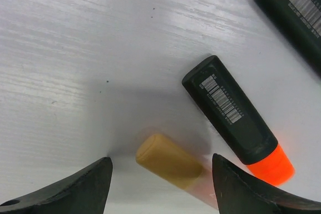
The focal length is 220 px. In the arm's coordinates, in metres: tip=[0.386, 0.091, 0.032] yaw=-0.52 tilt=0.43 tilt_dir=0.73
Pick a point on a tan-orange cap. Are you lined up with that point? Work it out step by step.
Tan-orange cap: at (169, 160)
Where the gripper would land: (161, 160)
Error right in the image ≈ 0.004 m
Error up in the image ≈ 0.008 m
Image right, in the arm's axes = (cos(yaw), sin(yaw)) = (cos(-0.52), sin(-0.52)) = (0.868, -0.497)
Image up, in the arm's axes = (-sin(yaw), cos(yaw)) = (0.497, 0.868)
Move = error right × image right + error up × image up = 0.004 × (0.868, -0.497) + 0.008 × (0.497, 0.868) = (0.007, 0.005) m
Goal = tip + move = (0.386, 0.091) + (0.007, 0.005) = (0.393, 0.096) m
Length of the move = √(0.007² + 0.005²) = 0.009 m
Lined up (within 0.02 m)? 0.009 < 0.02, so yes
